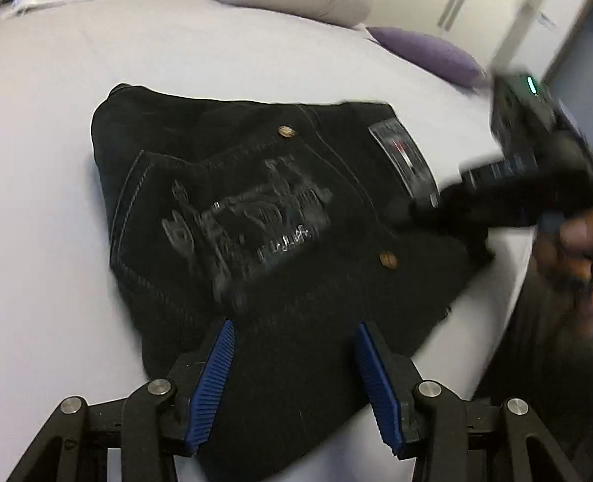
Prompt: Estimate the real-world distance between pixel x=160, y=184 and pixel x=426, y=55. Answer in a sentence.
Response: In the real scene, pixel x=160, y=184 and pixel x=426, y=55 are separated by 41.1 inches, point to point.

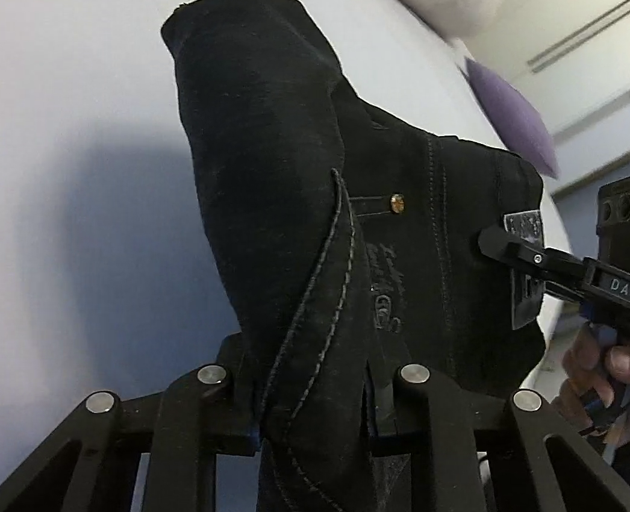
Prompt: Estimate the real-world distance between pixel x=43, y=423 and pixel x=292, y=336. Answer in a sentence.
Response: In the real scene, pixel x=43, y=423 and pixel x=292, y=336 are separated by 7.1 inches, point to point.

